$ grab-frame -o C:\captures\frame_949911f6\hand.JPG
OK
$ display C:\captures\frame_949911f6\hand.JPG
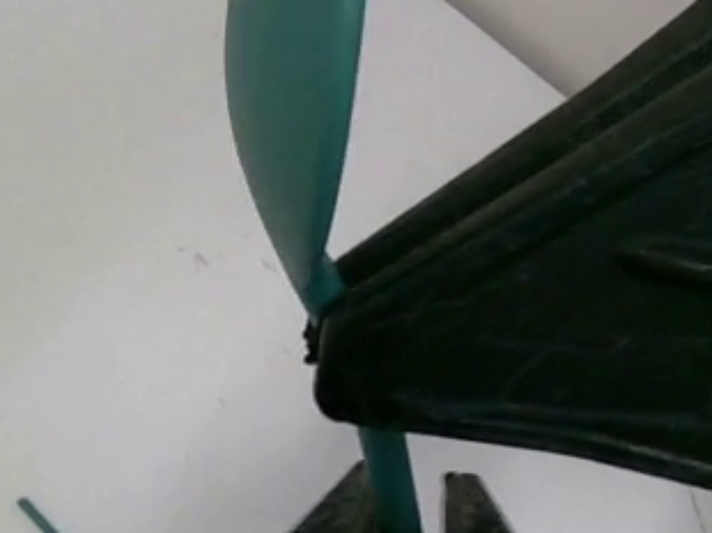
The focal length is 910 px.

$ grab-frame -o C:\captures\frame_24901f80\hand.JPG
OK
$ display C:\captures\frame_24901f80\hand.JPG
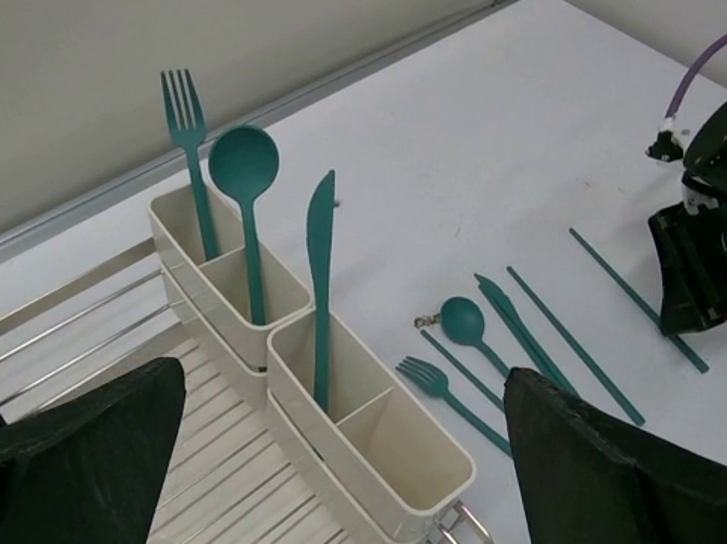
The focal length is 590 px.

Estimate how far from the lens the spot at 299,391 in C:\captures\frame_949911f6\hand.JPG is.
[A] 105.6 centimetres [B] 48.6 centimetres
[B]

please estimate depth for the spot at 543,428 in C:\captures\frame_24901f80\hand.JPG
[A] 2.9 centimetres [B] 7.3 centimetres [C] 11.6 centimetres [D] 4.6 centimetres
[C]

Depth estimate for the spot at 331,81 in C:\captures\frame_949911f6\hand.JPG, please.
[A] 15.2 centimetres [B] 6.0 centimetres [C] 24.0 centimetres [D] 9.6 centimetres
[D]

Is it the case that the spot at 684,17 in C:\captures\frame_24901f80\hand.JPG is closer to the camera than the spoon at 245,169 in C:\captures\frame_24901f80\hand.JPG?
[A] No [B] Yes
[A]

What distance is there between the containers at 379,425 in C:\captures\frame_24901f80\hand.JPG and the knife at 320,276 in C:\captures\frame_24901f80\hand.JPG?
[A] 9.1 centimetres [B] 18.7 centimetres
[A]

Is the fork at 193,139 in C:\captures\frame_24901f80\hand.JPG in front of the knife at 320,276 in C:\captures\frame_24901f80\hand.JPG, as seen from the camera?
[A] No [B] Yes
[A]

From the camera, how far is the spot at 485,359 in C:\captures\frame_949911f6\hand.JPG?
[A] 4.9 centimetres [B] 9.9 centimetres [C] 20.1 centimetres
[B]

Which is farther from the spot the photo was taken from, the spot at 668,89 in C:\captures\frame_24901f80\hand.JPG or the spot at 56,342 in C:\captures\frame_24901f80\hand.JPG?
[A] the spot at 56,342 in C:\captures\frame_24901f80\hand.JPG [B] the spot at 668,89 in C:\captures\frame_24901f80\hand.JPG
[B]

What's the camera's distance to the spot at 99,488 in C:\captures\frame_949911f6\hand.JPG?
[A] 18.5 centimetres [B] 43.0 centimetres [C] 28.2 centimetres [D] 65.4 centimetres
[B]

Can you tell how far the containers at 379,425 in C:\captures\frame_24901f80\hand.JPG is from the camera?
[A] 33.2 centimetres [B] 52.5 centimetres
[A]

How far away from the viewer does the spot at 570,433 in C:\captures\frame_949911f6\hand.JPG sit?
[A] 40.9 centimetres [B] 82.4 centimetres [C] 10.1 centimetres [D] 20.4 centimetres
[C]

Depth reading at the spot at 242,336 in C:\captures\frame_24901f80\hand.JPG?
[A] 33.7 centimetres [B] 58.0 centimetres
[A]

